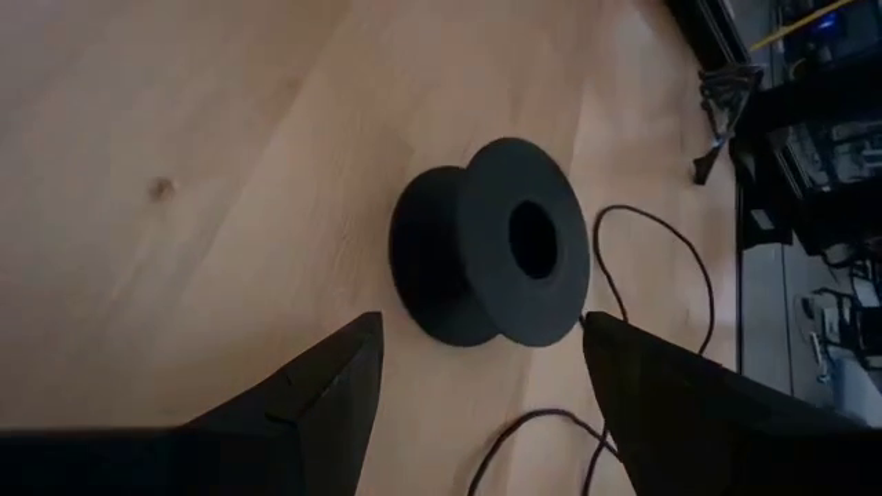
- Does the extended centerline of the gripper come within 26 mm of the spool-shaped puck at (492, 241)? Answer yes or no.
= yes
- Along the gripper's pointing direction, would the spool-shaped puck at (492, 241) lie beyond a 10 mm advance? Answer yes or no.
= yes
